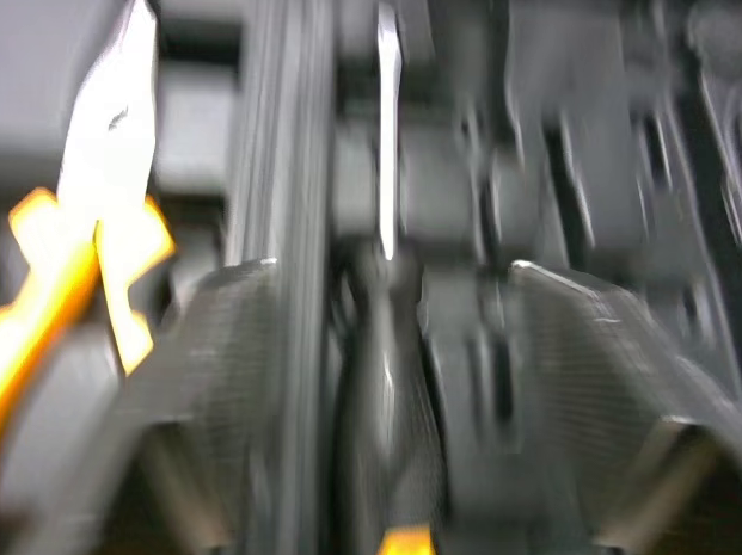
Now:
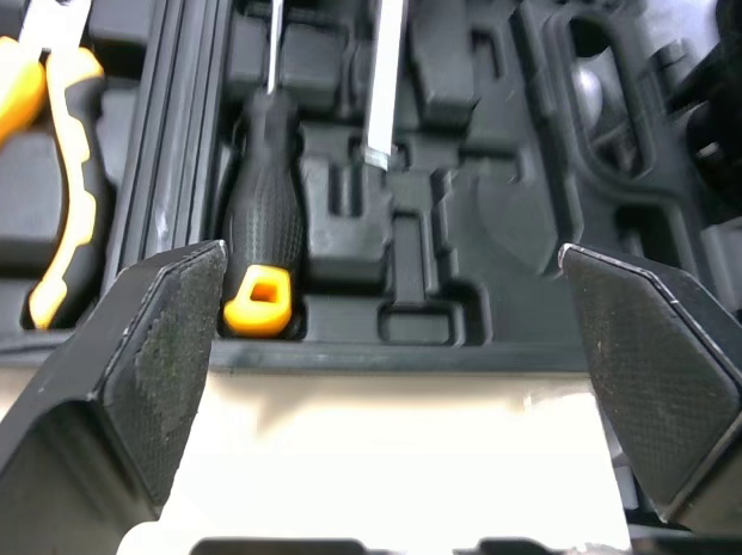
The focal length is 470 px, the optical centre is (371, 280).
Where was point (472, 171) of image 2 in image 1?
hidden
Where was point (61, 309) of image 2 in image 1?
out of view
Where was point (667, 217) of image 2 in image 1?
out of view
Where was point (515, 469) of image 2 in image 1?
out of view
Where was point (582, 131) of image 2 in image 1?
out of view
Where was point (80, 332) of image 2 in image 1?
on the gripper
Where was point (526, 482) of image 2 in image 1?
out of view
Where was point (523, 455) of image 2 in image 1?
out of view
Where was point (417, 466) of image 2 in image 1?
out of view
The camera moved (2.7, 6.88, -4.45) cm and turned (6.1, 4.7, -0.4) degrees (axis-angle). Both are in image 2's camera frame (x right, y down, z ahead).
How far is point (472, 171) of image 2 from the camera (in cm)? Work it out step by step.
In image 1: hidden, so can't triangulate
Estimated depth ≈ 18.1 cm
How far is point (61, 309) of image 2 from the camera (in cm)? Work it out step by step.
In image 1: out of view, so can't triangulate
Estimated depth ≈ 13.0 cm
